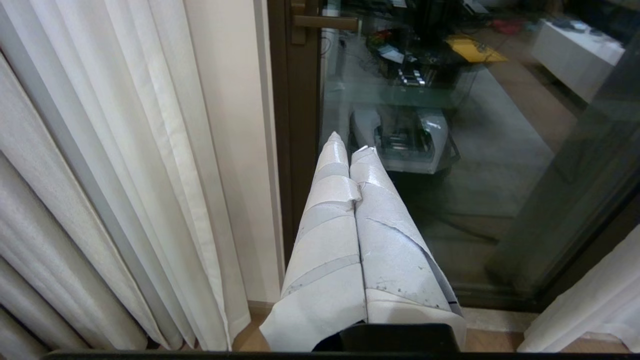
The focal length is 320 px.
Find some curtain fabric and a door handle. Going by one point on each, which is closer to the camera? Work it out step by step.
Curtain fabric: pixel (596, 308), depth ≈ 86.3 cm
Door handle: pixel (303, 21), depth ≈ 57.2 cm
Compare the depths: 57.2 < 86.3
Closer to the camera: door handle
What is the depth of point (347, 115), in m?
0.775
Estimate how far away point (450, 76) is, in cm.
69.5
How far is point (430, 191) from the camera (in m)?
0.925
